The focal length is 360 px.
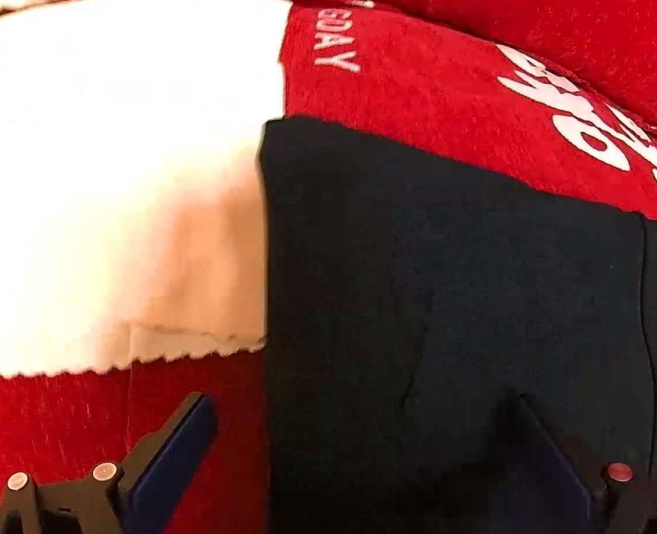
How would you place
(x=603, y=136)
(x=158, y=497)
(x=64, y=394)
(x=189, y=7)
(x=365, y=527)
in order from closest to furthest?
(x=158, y=497) < (x=365, y=527) < (x=64, y=394) < (x=189, y=7) < (x=603, y=136)

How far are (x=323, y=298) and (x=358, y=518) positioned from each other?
0.075 meters

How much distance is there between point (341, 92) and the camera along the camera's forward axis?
0.741 feet

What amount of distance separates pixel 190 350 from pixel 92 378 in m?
0.053

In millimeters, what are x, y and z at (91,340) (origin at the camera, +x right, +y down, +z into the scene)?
(-114, 32, 142)

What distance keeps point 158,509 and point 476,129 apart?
0.895 ft

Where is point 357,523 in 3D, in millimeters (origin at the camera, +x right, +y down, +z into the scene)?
(8, 84, 96)

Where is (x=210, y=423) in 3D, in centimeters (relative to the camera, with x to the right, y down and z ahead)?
(-4.0, 5.1, 10.7)

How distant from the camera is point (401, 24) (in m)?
0.294

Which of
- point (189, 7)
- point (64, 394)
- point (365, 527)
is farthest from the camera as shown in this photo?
point (189, 7)

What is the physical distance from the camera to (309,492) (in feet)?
0.333

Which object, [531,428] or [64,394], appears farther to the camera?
[64,394]

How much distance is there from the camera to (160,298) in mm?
155

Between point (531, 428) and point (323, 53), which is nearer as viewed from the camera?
point (531, 428)

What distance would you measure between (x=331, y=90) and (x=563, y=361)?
0.696 ft

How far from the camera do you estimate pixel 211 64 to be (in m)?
0.219

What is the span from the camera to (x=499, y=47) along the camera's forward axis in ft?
1.062

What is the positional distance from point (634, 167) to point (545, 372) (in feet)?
1.168

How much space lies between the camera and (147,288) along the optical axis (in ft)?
0.511

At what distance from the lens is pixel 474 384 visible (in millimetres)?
106

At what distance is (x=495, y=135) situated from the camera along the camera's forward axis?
0.232 meters

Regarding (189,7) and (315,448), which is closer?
(315,448)

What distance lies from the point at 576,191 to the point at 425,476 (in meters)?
0.242
